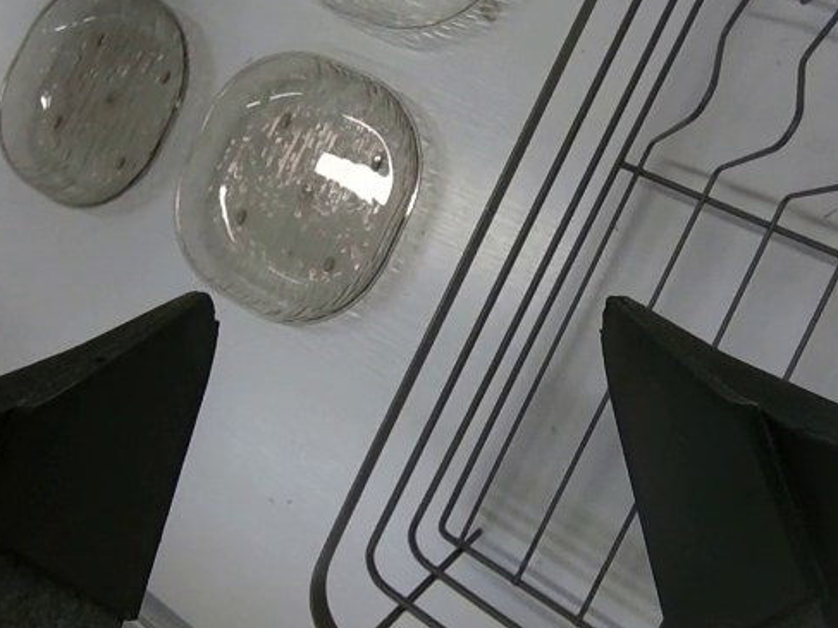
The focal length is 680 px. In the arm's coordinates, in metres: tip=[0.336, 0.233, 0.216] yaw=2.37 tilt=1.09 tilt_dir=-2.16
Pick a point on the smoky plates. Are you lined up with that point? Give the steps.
Smoky plates: pixel (93, 88)
Going straight down, the gripper lands at: (554, 333)
Error right in the image ≈ -0.300 m
Error up in the image ≈ 0.163 m
Image right, in the arm's axes = (cos(yaw), sin(yaw)) = (cos(2.37), sin(2.37)) = (-0.717, 0.697)
Image up, in the arm's axes = (-sin(yaw), cos(yaw)) = (-0.697, -0.717)
Move = error right * image right + error up * image up = -0.300 * (-0.717, 0.697) + 0.163 * (-0.697, -0.717) = (0.101, -0.326) m
New position = tip + move = (0.336, 0.233) + (0.101, -0.326) = (0.437, -0.093) m
Distance to move = sqrt(0.101^2 + (-0.326)^2) = 0.341 m
Lined up (within 0.02 m)? 0.341 >= 0.02, so no
